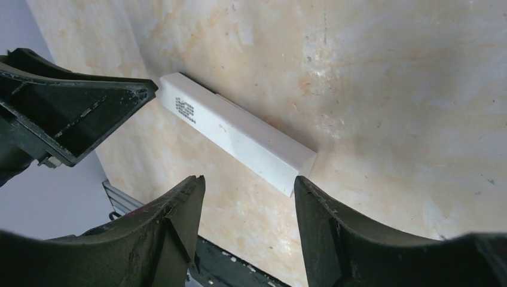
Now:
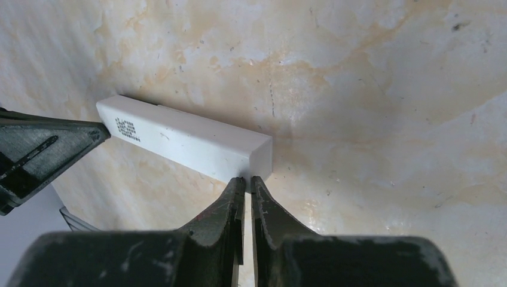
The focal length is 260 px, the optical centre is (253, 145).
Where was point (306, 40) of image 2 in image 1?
out of view
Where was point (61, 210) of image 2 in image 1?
[103, 183]
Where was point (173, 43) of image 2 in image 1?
out of view
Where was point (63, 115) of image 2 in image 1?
[115, 79]
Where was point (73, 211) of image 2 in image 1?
[114, 183]
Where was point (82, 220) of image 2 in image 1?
[121, 192]
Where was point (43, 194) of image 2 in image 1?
[90, 166]
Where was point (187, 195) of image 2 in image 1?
hidden
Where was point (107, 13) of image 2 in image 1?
out of view
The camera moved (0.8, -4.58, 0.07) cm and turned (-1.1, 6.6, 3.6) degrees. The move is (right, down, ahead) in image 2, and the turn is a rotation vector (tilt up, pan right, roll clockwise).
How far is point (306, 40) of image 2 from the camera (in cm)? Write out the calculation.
Same point in image 1: out of view, so can't triangulate
Estimated depth ≈ 11.7 cm
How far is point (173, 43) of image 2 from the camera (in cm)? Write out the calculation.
Same point in image 1: out of view, so can't triangulate
Estimated depth ≈ 16.4 cm
